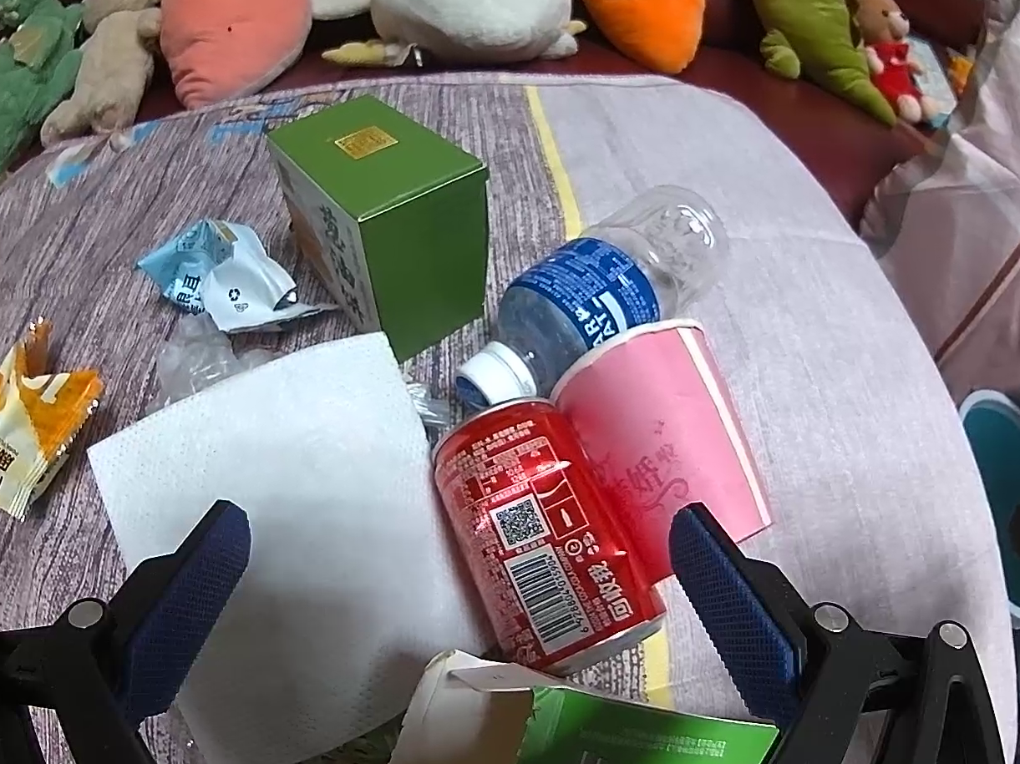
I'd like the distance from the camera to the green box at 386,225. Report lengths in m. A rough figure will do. 0.18 metres.
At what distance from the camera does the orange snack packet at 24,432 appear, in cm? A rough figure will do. 17 centimetres.
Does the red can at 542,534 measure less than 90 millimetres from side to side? Yes.
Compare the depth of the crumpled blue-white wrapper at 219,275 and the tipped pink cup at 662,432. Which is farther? The crumpled blue-white wrapper.
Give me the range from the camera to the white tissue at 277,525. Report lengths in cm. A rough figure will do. 16 centimetres.
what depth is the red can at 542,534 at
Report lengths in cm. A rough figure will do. 15 centimetres.
